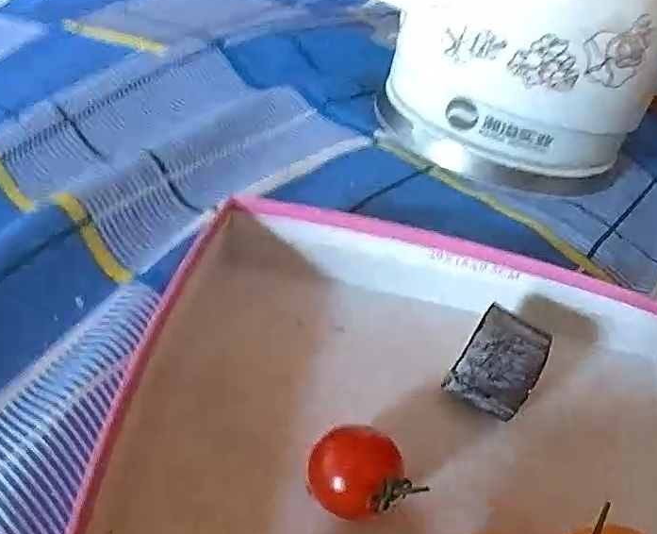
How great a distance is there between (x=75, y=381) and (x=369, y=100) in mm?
254

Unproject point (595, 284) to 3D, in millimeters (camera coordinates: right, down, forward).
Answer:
(101, 4, 206)

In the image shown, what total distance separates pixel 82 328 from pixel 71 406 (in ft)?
0.16

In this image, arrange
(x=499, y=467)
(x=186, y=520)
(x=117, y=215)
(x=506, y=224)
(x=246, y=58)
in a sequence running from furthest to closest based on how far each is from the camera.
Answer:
(x=246, y=58) → (x=506, y=224) → (x=117, y=215) → (x=499, y=467) → (x=186, y=520)

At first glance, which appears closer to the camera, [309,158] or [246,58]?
[309,158]

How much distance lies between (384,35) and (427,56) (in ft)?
0.51

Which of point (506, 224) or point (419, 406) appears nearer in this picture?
point (419, 406)

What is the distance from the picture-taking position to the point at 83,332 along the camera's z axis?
200mm

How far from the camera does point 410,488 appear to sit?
5.82 inches

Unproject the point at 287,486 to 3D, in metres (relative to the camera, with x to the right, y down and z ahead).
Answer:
(-0.014, 0.062, 0.160)

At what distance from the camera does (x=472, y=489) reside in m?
0.16

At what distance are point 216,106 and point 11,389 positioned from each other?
18.9cm

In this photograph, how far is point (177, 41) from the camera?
40.6 cm

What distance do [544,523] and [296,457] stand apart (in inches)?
3.16

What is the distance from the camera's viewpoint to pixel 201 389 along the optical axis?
0.591 feet

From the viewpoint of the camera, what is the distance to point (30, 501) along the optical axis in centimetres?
13.5

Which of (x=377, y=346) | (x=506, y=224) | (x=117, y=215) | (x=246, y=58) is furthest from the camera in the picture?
(x=246, y=58)

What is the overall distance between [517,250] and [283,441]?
5.83 inches

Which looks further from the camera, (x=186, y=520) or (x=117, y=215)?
(x=117, y=215)

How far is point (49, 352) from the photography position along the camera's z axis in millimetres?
195

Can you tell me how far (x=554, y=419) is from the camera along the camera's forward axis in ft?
0.61

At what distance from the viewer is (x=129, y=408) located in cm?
15.0

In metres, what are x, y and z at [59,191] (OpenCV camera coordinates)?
(-0.122, -0.041, 0.242)
